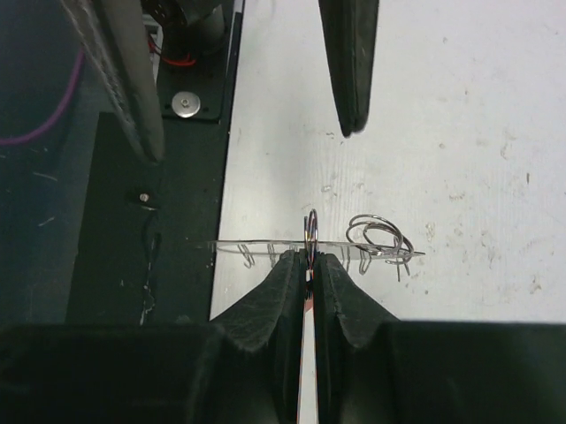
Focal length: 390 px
- What depth does the camera see the spot at (x=248, y=103) at? I need it in centimeters. No need to be exact. Leave out the unit.
= 43
- Estimate how far from the lens the spot at (x=95, y=211) is. I need it in centimeters. No need to be exact. Leave out the unit.
= 40
- How far is the spot at (x=477, y=361) from where the picture was taken? I need it in centimeters. No need to be exact. Leave out the unit.
= 3
- I'd like the distance from the camera to the spot at (x=171, y=274). I need it in centimeters. No need to be exact. Leave out the unit.
= 39
- how about the spot at (x=103, y=99), is it farther than 18 cm from the camera
(yes/no)
= yes
- Estimate how far from the lens the spot at (x=59, y=208) is. I need it in centimeters. No need to be exact. Leave out the unit.
= 40
